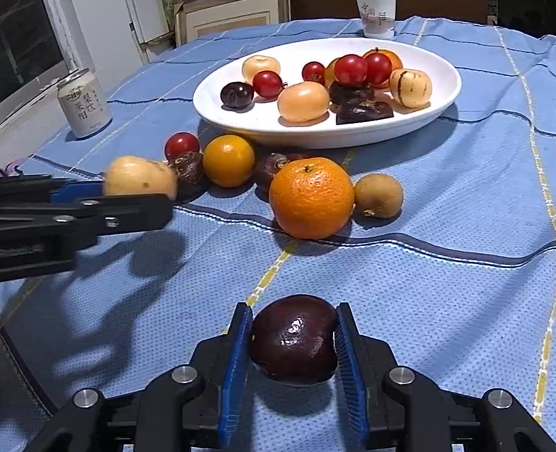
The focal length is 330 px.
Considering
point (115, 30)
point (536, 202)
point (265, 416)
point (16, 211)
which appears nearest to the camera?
point (16, 211)

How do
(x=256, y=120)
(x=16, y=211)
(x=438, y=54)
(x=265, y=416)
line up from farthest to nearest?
(x=438, y=54)
(x=256, y=120)
(x=265, y=416)
(x=16, y=211)

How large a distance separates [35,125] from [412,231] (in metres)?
1.488

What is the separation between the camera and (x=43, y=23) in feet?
3.228

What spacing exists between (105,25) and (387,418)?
1.711 metres

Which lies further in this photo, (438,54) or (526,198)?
(438,54)

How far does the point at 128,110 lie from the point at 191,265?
0.363 metres

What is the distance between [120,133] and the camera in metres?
0.382

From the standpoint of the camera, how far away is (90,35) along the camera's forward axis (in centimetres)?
115.2

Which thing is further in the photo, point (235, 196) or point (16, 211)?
point (235, 196)

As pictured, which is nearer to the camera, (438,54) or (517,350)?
(517,350)

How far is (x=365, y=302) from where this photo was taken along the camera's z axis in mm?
150

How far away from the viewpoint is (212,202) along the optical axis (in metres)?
0.233

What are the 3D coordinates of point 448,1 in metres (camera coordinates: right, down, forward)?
(0.651, -0.883, 0.952)

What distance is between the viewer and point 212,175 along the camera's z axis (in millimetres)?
229

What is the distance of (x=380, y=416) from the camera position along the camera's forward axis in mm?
65

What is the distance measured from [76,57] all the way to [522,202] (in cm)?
167.9

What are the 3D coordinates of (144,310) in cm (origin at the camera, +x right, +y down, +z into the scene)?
(-7.6, 4.8, 17.4)

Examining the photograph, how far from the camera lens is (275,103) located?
1.032 feet

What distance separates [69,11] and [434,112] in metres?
1.588

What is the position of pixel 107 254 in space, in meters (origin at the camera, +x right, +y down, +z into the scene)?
(-0.122, 0.020, 0.215)

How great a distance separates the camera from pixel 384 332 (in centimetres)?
13.9

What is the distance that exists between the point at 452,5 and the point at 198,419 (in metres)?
1.447
